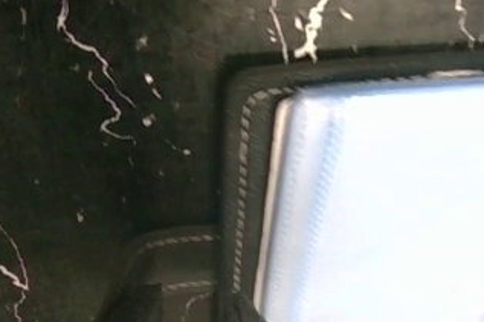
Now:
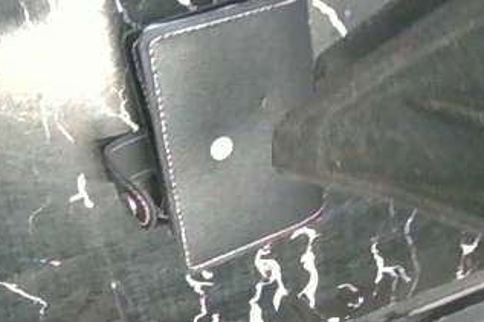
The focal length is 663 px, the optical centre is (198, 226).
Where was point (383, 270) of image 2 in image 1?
out of view
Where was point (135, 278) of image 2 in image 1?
out of view
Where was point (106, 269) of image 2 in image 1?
out of view
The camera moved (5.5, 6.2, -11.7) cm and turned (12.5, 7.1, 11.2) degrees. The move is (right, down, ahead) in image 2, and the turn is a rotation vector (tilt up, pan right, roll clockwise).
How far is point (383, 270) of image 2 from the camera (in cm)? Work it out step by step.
Match in image 1: out of view, so can't triangulate
Depth ≈ 36.7 cm
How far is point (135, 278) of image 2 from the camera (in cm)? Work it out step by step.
Match in image 1: out of view, so can't triangulate
Depth ≈ 31.1 cm
